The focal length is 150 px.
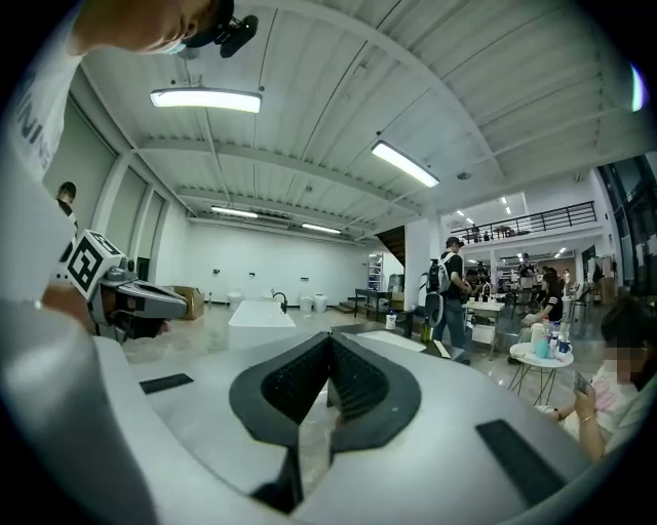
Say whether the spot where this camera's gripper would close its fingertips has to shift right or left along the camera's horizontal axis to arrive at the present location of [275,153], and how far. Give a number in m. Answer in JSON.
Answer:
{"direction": "left", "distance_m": 0.811}

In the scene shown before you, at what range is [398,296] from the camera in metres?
3.82

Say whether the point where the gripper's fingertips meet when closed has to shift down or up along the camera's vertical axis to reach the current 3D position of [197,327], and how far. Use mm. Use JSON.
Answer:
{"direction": "down", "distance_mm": 1256}

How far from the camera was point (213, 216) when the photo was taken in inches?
160.65

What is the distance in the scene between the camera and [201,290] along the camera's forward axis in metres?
3.90

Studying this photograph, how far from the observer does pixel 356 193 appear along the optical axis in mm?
3094

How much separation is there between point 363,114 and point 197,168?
116.67 inches

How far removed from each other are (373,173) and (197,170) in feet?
10.72

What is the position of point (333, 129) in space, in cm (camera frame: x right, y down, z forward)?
(3.4, -155.6, 157.3)

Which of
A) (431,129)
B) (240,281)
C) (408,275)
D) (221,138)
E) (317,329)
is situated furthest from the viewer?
(240,281)

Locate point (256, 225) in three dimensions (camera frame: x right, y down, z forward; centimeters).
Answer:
(-226.1, -100.1, 442.8)

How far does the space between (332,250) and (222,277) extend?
380.8 centimetres

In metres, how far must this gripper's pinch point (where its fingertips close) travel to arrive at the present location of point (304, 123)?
2.18

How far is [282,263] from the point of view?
499.1 centimetres

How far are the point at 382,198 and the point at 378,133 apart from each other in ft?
4.49

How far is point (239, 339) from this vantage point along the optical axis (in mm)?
1397

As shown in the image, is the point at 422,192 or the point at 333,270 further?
the point at 333,270

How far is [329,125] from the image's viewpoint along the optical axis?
151.2cm

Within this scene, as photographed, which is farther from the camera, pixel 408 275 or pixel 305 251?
pixel 305 251

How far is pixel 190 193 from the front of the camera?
9.004 ft

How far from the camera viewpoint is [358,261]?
20.064 feet

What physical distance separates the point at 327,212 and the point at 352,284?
3.06m

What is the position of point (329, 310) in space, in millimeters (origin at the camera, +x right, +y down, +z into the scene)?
(-45, 1841, 5288)

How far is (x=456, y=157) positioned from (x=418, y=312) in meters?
3.33

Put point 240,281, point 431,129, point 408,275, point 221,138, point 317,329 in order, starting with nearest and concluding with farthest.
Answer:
point 431,129 < point 221,138 < point 317,329 < point 408,275 < point 240,281

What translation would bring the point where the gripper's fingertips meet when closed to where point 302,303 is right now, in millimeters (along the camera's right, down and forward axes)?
(-903, 1420, 4795)
